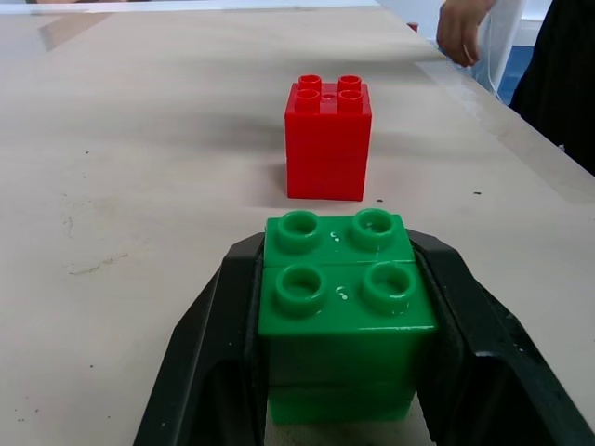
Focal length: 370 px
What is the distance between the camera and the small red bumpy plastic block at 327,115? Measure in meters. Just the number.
0.136

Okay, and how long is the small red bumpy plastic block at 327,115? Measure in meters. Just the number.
0.049

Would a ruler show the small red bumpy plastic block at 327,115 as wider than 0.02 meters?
Yes

